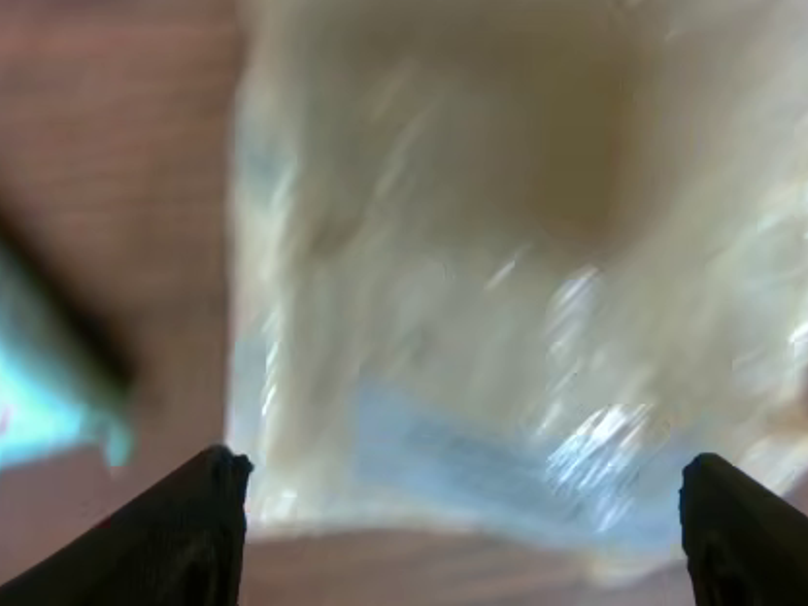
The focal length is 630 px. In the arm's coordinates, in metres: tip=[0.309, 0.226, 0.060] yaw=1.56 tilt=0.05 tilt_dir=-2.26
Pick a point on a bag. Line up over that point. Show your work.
Bag: pixel (572, 92)
Where the gripper would land: (490, 290)
Gap right in the picture ~ 0.017 m
Gap up in the picture ~ 0.049 m
Picture right, in the arm's axes = (cos(yaw), sin(yaw)) = (cos(1.56), sin(1.56)) = (0.011, 1.000)
Picture up, in the arm's axes = (-sin(yaw), cos(yaw)) = (-1.000, 0.011)
Move = gap right * picture right + gap up * picture up = 0.017 * (0.011, 1.000) + 0.049 * (-1.000, 0.011) = (-0.049, 0.018) m
Target = tip + move = (0.309, 0.226) + (-0.049, 0.018) = (0.260, 0.244) m
Length of the move = sqrt((-0.049)**2 + 0.018**2) = 0.052 m
Already lined up (within 0.02 m)? 0.052 >= 0.02, so no
